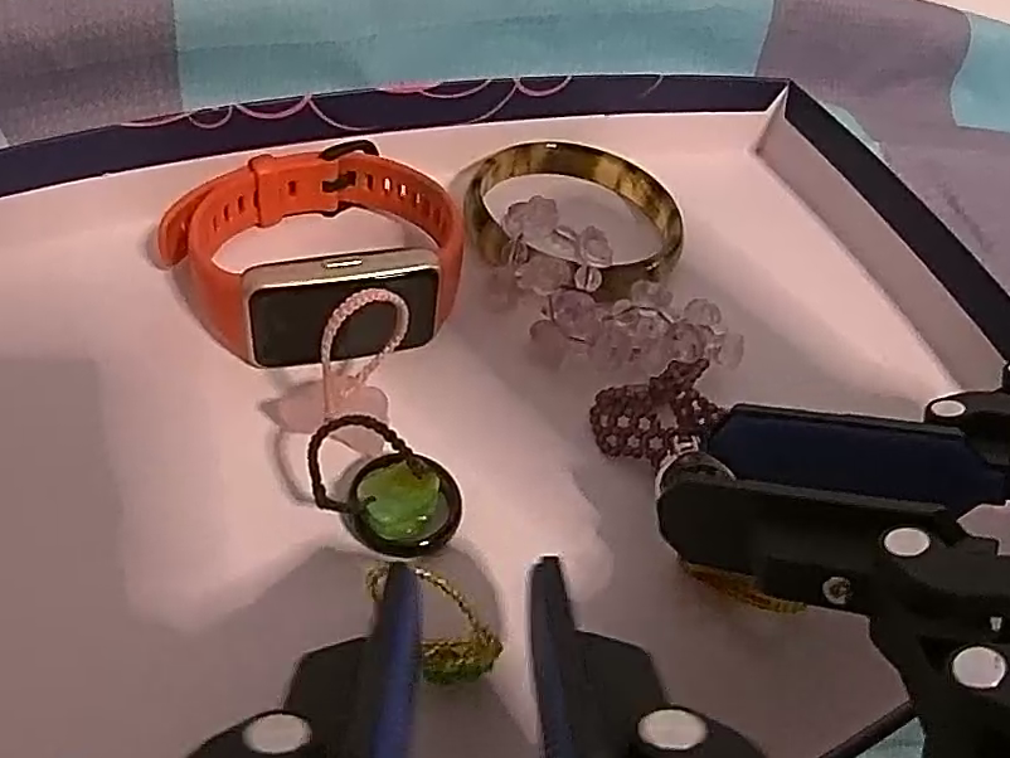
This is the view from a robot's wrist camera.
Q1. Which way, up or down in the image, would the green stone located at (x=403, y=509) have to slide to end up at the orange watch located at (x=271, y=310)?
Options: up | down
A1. up

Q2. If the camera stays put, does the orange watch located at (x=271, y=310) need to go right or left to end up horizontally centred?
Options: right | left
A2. right

